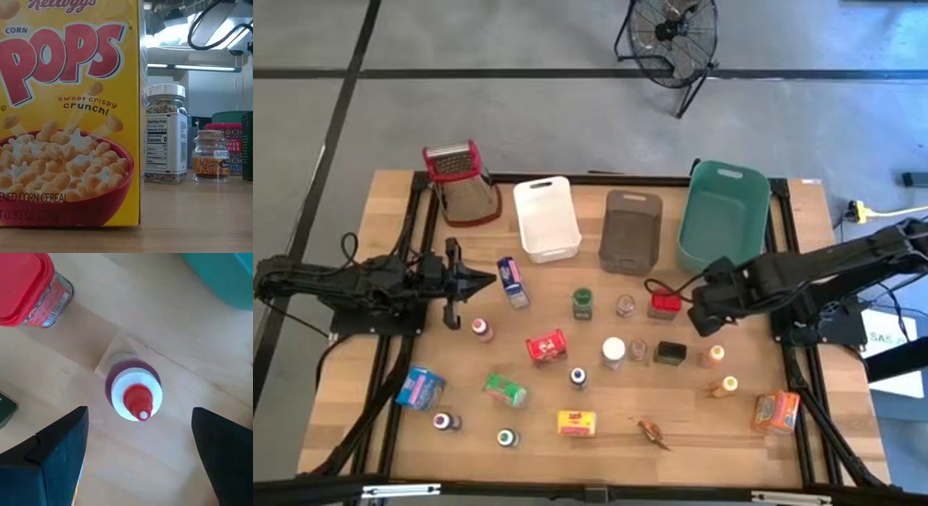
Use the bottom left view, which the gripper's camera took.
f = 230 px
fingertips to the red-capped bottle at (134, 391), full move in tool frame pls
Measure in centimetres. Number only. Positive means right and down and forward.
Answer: [-0.4, -0.9, +0.9]
